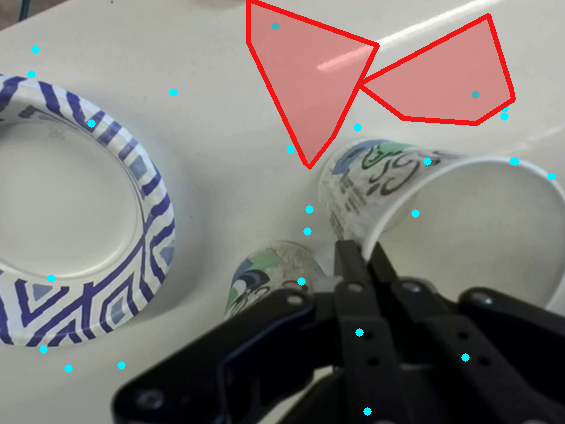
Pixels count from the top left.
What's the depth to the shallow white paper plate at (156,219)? Approximately 23.0 centimetres
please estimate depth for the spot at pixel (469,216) Approximately 21.4 centimetres
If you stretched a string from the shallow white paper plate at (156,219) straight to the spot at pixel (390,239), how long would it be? Approximately 14.3 centimetres
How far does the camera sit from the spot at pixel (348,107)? Approximately 25.3 centimetres
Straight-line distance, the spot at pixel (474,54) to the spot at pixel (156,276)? Approximately 22.1 centimetres
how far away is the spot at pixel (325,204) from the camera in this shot Approximately 26.1 centimetres
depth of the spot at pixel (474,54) Approximately 24.8 centimetres
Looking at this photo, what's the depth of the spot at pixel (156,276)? Approximately 24.3 centimetres
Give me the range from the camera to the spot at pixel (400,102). Approximately 25.5 centimetres
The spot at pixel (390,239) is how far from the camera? Approximately 27.4 centimetres
